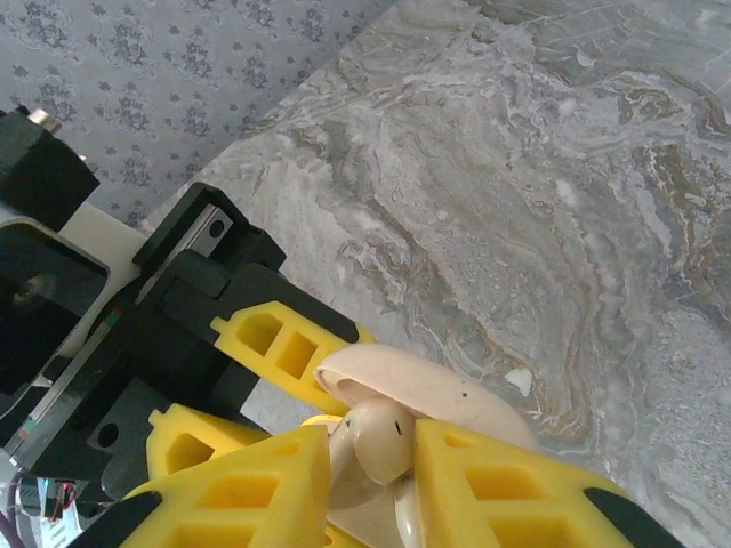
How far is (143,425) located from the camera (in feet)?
0.385

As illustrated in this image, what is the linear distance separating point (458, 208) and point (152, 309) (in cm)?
35.4

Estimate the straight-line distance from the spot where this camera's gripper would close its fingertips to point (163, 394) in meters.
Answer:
0.065

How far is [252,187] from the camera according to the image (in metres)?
0.581

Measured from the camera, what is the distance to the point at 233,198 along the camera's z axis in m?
0.584

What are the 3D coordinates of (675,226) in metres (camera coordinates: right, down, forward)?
(0.244, -0.038, 0.350)

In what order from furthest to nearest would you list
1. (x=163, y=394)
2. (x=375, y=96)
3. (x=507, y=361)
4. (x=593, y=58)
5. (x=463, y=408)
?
(x=375, y=96)
(x=593, y=58)
(x=507, y=361)
(x=163, y=394)
(x=463, y=408)

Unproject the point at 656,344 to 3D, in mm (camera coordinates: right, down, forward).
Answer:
(205, 49, 313)

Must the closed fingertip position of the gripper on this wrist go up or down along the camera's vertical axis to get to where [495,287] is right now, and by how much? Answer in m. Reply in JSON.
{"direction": "up", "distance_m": 0.025}

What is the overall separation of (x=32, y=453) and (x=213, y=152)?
0.650 m

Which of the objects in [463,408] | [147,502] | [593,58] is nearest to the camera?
[147,502]

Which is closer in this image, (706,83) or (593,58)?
(706,83)

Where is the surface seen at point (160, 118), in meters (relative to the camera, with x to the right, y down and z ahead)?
(-0.294, -0.223, 0.631)

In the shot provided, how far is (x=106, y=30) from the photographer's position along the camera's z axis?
54.1 cm

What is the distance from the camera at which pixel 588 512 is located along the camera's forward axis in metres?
0.057

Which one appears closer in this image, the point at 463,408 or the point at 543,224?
the point at 463,408

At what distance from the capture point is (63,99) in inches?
21.82

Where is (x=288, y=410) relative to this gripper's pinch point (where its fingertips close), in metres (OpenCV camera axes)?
(-0.072, 0.087, 0.306)

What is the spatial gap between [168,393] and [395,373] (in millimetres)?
74

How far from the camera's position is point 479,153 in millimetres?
465

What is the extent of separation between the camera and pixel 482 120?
1.596ft

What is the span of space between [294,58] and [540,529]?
29.47 inches

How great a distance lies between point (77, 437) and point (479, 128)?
18.12 inches

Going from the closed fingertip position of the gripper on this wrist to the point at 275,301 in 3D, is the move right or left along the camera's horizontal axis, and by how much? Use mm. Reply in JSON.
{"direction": "left", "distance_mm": 25}

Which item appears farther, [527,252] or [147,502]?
[527,252]

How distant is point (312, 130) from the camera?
1.949ft

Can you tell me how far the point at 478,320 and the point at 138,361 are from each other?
29.2 cm
